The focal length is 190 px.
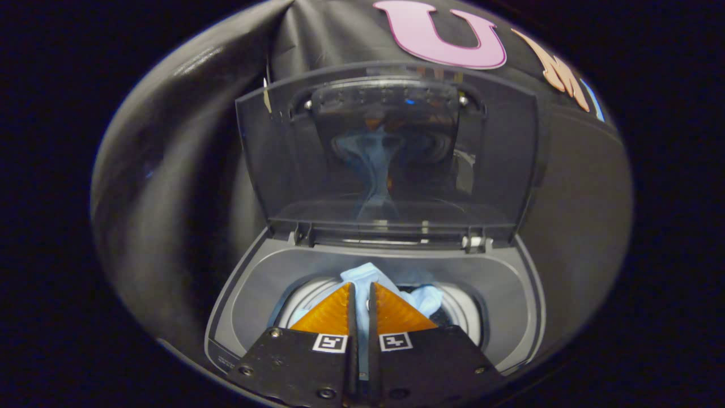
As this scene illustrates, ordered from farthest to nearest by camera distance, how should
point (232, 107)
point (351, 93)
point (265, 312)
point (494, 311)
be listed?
point (232, 107) → point (265, 312) → point (494, 311) → point (351, 93)

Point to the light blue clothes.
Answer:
(366,275)

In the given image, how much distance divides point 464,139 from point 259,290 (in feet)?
1.035

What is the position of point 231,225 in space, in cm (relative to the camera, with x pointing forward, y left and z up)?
(28.1, 25.4, -3.1)

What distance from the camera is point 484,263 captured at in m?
0.183

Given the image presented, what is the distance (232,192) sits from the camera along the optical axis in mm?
279

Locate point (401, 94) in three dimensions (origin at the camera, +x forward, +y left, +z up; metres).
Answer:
(0.126, -0.030, 0.114)

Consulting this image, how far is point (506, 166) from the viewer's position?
15.4 cm

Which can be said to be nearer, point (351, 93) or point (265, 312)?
point (351, 93)

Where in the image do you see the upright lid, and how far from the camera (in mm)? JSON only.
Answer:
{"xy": [391, 152], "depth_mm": 170}

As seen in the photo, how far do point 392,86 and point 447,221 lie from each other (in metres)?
0.176

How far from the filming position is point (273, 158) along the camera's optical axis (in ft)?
0.622

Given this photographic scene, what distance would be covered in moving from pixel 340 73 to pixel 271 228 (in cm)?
25.1

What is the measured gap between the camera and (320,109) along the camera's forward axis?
146mm

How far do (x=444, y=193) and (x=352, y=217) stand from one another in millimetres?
114

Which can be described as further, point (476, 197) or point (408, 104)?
point (476, 197)

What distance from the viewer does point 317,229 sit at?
0.791ft

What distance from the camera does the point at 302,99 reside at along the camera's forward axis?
0.462 ft

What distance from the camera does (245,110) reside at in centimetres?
15.2
